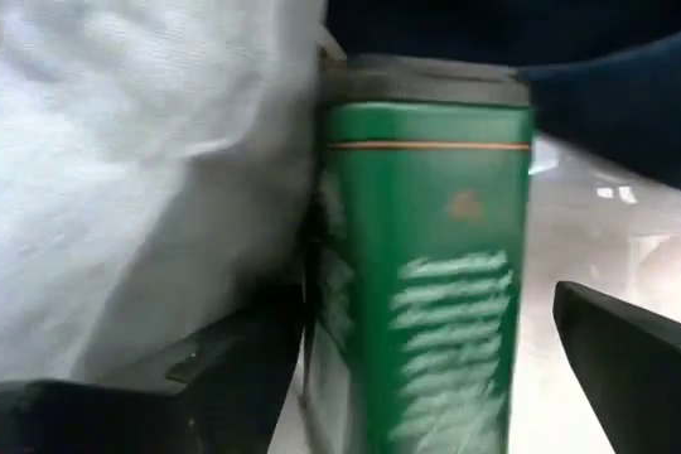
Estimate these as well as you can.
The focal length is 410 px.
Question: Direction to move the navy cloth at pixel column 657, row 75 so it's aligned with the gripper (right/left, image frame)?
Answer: Left.

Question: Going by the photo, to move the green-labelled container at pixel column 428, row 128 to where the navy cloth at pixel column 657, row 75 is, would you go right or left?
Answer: Right.

